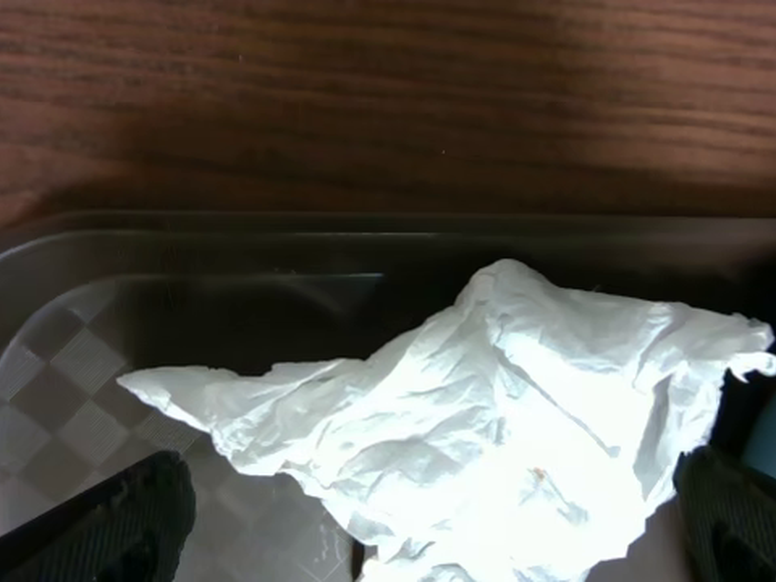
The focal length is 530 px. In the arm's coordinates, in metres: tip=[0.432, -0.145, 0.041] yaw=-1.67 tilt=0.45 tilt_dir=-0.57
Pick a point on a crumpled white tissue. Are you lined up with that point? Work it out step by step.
Crumpled white tissue: pixel (508, 422)
Going straight down, the gripper lands at: (401, 428)
Offset right in the image ≈ 0.025 m
Offset up in the image ≈ 0.000 m
Image right, in the arm's axes = (cos(yaw), sin(yaw)) = (cos(-1.67), sin(-1.67)) = (-0.099, -0.995)
Image up, in the arm's axes = (-sin(yaw), cos(yaw)) = (0.995, -0.099)
Move = offset right × image right + offset up × image up = 0.025 × (-0.099, -0.995) + 0.000 × (0.995, -0.099) = (-0.002, -0.025) m
New position = tip + move = (0.432, -0.145) + (-0.002, -0.025) = (0.430, -0.170) m
Distance to move = √((-0.002)² + (-0.025)²) = 0.025 m
Lined up (within 0.02 m)? 0.025 ≥ 0.02, so no
